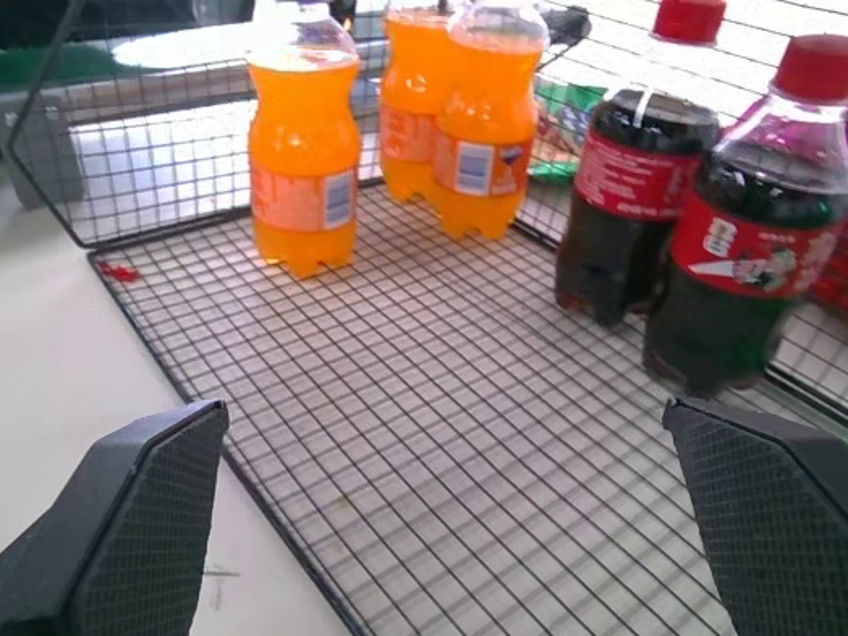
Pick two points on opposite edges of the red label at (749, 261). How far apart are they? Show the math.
Real size ≈ 3.0 cm
Opposite edges: (743, 294), (758, 224)
Size in pixels = sqrt((758 - 743)^2 + (294 - 224)^2) = 72 px
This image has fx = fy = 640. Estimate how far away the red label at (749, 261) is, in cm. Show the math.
Depth = focal length * real size / size in pixels = 640 * 3.0 / 72 = 26.7 cm
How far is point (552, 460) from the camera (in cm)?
29.0
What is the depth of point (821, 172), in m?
0.245
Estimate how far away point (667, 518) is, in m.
0.270
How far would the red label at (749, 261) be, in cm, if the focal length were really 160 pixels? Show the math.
Depth = focal length * real size / size in pixels = 160 * 3.0 / 72 = 6.7 cm
